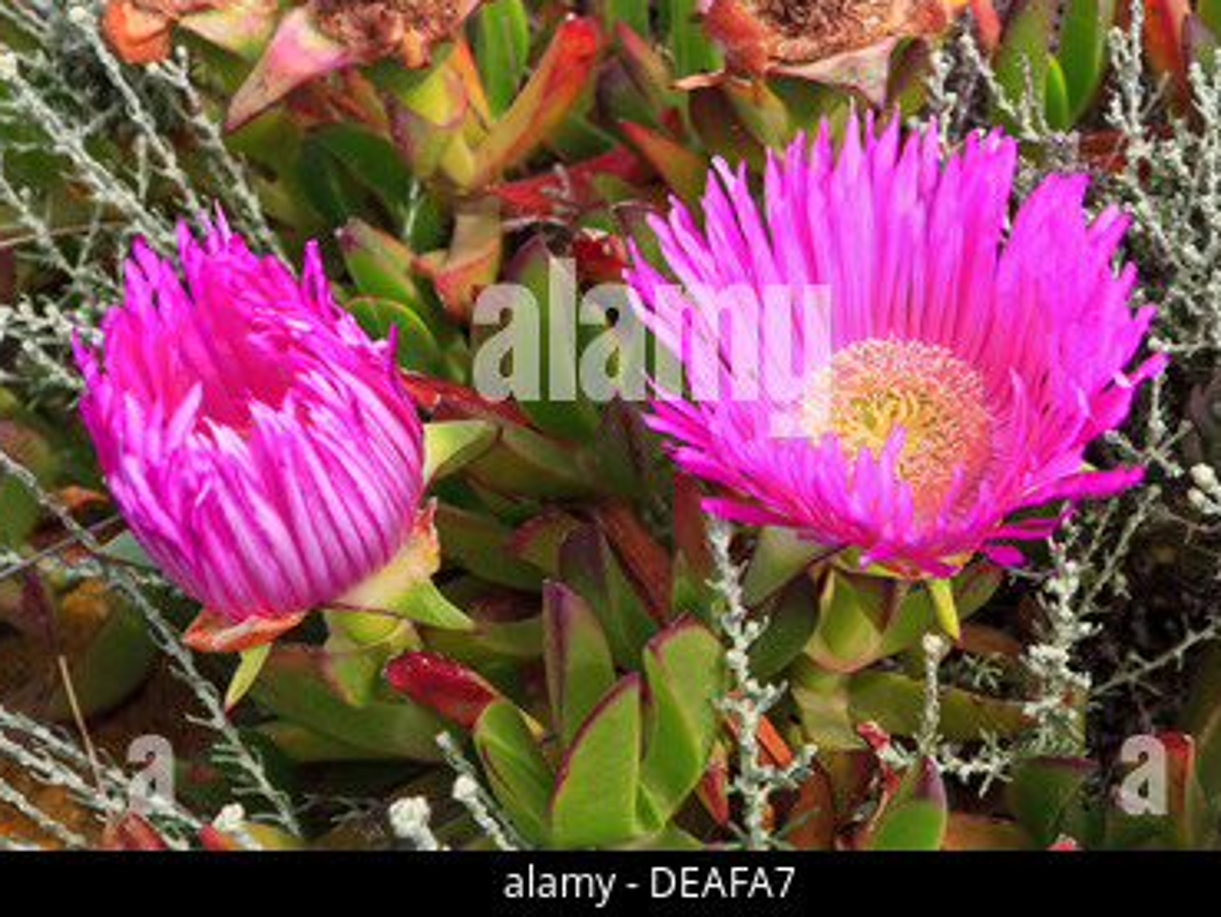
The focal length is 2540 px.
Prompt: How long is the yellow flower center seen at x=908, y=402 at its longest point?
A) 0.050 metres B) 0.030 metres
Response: B) 0.030 metres

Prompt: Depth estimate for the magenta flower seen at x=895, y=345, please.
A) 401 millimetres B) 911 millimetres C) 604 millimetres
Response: A) 401 millimetres

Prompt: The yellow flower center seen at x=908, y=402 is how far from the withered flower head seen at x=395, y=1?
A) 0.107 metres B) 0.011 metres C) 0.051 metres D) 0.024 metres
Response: A) 0.107 metres

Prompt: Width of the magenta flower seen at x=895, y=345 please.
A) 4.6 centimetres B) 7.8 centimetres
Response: B) 7.8 centimetres

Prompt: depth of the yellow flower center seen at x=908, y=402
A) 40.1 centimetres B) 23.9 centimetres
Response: A) 40.1 centimetres

